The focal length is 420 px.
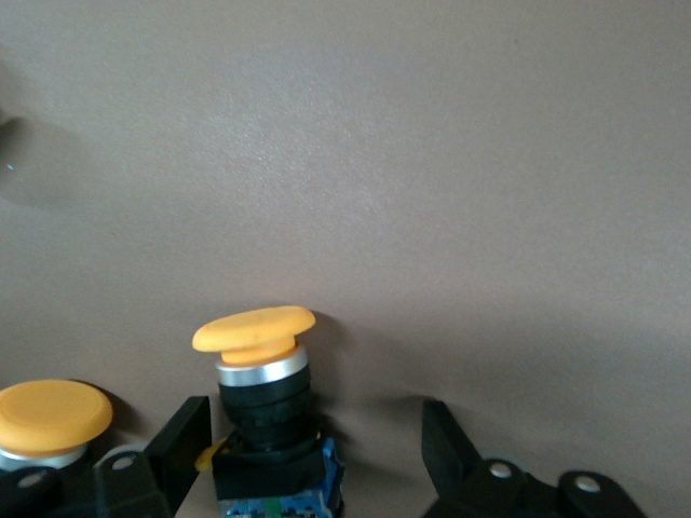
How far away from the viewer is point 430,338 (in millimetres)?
145

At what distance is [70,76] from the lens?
0.164 m

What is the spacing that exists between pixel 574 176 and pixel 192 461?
157 mm

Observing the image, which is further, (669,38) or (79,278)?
(79,278)

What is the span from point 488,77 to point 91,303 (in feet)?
0.559

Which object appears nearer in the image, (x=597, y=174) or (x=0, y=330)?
(x=597, y=174)

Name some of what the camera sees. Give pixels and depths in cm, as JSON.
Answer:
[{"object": "yellow button", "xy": [266, 394], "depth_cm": 12.1}]

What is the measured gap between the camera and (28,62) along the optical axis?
167mm

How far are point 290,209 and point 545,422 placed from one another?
11.4 cm

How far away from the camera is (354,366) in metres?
0.149

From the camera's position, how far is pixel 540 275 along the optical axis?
0.457 feet

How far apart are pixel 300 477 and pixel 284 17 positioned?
6.14 inches

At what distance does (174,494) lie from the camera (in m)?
0.121

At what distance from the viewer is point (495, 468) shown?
0.106 meters

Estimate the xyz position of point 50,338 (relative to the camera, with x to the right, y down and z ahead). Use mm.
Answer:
(-120, 31, 167)

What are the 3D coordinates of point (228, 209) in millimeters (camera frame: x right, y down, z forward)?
(-45, -19, 155)

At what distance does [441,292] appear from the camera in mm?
144

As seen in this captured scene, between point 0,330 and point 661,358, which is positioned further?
point 0,330
